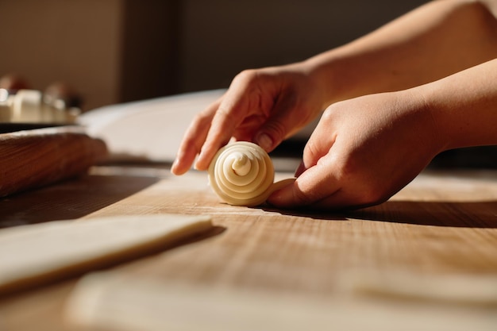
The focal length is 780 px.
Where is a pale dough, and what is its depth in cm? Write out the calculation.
Position in the image: (243, 175)
Opposite edges: (210, 163), (287, 184)
Size in the image = √((287 - 210)² + (184 - 163)²) = 80 px
Real size ≈ 6.8 cm
Distance = focal length × real size / size in the image = 780 × 6.8 / 80 = 66.3 cm
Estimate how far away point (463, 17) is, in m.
0.85
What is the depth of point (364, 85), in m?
0.85
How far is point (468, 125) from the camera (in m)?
0.63
